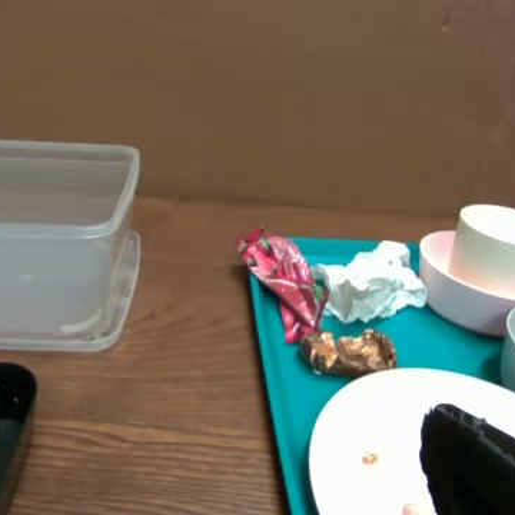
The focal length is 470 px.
Answer with one object name: which is farther from the gripper's fingertips, the white napkin near (375,285) or the plate near (371,417)?
=> the white napkin
If the plate near (371,417) stays put, which way does the red wrapper go to reach it, right or left?
=> right
Where is the red wrapper vertically in the frame compared to the teal tray near (435,344), up or down?
=> up
The red wrapper doesn't move. Which way, right or left, does the teal tray near (435,344) need to travel in the image to reach it?
=> left
fingertips past the red wrapper after moving the gripper 700 millimetres forward? Reply YES or NO.
=> YES
